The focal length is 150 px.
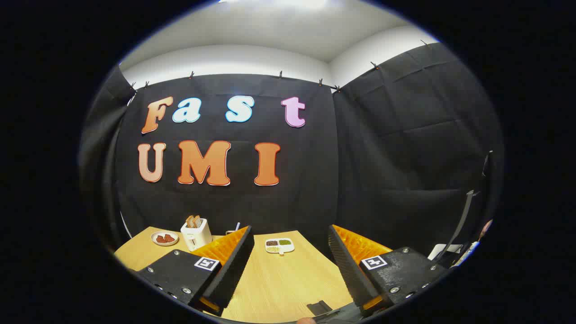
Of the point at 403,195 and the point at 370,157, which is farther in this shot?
the point at 370,157

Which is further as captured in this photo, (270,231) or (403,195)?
(270,231)

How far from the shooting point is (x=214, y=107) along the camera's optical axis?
0.796 metres

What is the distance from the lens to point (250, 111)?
86.5 centimetres

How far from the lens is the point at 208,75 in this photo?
792 millimetres

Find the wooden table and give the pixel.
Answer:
(279, 288)

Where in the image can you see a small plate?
(164,238)

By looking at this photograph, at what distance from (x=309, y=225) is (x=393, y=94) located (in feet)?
3.498

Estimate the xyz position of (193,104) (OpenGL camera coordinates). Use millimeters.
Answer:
(-665, 497, -753)

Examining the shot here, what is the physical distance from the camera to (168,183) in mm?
671

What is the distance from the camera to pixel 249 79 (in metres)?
0.890

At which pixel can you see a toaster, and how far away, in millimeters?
(195, 233), 478 millimeters

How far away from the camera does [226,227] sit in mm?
760

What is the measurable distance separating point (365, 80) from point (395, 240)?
113.4 centimetres

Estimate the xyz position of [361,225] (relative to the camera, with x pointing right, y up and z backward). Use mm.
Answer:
(432, -406, -773)

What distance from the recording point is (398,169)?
597mm

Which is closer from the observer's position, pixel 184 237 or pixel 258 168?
pixel 184 237

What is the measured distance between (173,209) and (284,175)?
779 mm

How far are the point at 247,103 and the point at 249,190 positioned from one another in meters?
0.641

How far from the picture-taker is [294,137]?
943mm

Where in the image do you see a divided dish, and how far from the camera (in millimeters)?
[279, 245], 654 millimeters
